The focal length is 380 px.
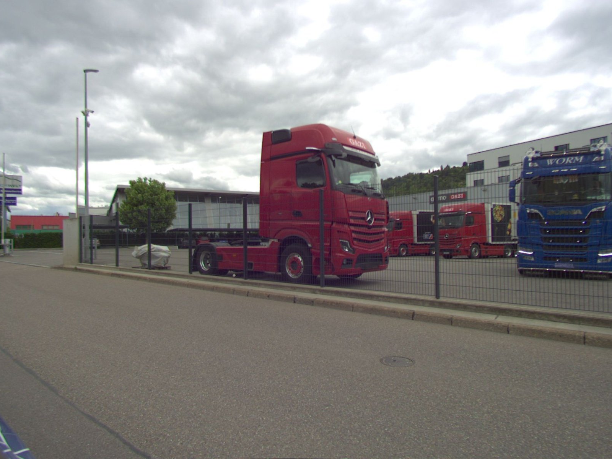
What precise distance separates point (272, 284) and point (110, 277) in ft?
23.4

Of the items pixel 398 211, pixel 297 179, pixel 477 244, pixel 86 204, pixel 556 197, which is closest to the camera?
pixel 398 211

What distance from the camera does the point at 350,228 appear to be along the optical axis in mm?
8669

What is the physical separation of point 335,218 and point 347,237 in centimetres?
48

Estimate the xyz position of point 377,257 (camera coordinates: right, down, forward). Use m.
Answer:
(1.80, 0.70, 9.66)

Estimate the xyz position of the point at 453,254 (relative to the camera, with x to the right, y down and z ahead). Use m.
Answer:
(10.11, 1.68, 26.56)

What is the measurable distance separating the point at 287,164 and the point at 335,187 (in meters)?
1.69

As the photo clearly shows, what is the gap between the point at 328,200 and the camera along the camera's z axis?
8639 mm

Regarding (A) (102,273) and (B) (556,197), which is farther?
(A) (102,273)

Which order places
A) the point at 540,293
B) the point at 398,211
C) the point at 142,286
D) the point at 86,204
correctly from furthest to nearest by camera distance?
the point at 86,204
the point at 142,286
the point at 540,293
the point at 398,211

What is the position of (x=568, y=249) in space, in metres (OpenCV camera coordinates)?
(7.42, 0.55, 11.06)

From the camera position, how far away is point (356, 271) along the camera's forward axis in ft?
29.0

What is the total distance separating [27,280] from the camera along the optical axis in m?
12.8

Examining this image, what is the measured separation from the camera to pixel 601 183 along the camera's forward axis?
1164cm

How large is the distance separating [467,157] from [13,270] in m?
80.6

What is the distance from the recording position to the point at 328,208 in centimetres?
858

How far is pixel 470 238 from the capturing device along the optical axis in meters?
26.5

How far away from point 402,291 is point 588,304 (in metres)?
3.17

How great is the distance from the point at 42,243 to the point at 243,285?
44420 millimetres

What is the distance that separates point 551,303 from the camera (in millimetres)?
6600

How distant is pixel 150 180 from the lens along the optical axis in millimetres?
48576

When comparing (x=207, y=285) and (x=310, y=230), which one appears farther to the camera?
(x=207, y=285)

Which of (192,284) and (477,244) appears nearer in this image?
(192,284)
